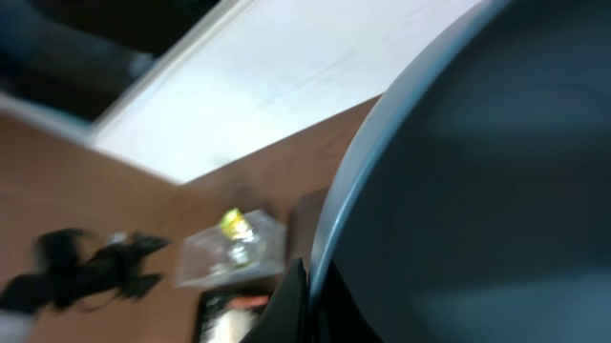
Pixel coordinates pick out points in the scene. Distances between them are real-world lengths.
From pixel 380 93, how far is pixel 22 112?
1.06 metres

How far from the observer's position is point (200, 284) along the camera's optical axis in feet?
2.55

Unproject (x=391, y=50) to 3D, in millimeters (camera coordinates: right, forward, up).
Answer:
(181, 627, 242)

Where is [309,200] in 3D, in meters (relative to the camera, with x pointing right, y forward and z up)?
(0.018, 0.750, -0.074)

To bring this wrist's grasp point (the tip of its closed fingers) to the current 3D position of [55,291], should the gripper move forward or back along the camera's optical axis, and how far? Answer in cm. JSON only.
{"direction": "forward", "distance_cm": 40.5}

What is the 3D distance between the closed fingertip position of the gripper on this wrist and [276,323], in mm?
38

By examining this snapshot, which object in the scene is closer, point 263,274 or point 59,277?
point 59,277

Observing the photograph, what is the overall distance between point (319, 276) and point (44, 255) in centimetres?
64.8

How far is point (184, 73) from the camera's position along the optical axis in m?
0.73

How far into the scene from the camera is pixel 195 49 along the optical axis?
67.1cm

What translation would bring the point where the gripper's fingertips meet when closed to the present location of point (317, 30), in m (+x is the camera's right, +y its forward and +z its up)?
(0.029, 0.507, 0.306)

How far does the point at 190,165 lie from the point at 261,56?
1.945ft

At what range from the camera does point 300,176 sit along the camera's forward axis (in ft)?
2.67

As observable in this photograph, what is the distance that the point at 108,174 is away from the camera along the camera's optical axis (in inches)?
42.36

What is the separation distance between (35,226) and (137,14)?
691 millimetres

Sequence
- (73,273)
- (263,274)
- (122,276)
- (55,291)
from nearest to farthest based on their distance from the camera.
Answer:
(55,291)
(73,273)
(122,276)
(263,274)

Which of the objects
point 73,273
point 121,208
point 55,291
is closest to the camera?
point 55,291

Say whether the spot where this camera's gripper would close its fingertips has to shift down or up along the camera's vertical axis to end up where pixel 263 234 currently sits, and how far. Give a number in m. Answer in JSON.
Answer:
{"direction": "down", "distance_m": 0.112}

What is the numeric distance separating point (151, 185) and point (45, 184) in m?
0.32

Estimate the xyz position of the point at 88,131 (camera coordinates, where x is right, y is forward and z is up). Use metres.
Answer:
(-0.724, 1.039, 0.132)

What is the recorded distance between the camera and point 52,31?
717 millimetres

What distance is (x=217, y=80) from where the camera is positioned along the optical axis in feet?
2.43

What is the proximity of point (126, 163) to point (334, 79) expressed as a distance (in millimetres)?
856

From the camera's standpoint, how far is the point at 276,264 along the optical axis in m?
0.69

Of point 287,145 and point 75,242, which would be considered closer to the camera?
point 75,242

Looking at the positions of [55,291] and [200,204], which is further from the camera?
[200,204]

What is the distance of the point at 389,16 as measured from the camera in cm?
56.4
